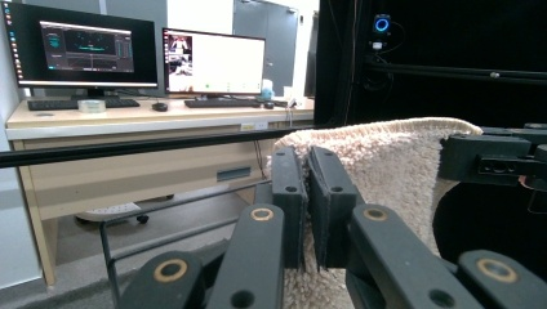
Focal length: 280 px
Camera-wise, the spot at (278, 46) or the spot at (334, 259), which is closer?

The spot at (334, 259)

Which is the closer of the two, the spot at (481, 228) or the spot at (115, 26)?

The spot at (481, 228)

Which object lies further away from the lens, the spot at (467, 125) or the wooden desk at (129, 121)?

The wooden desk at (129, 121)

